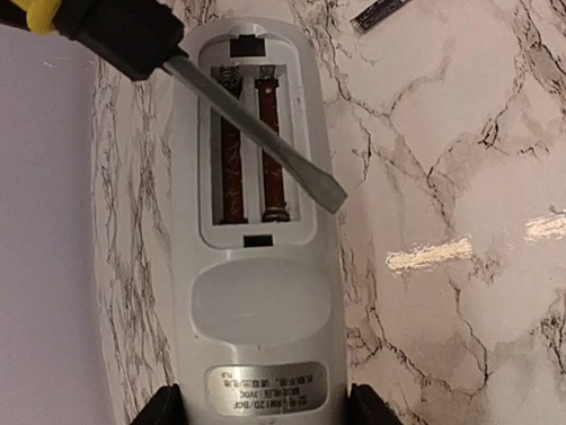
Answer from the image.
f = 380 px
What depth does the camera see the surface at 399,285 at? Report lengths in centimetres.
I'd estimate 18.9 cm.
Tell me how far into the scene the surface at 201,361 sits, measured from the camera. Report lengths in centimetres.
I'd estimate 8.1 cm.
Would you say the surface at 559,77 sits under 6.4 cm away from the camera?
No.
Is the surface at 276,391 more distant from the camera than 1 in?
Yes.
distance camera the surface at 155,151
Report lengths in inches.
Depth: 15.7 in.
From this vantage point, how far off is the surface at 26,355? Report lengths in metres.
The depth is 0.466 m.
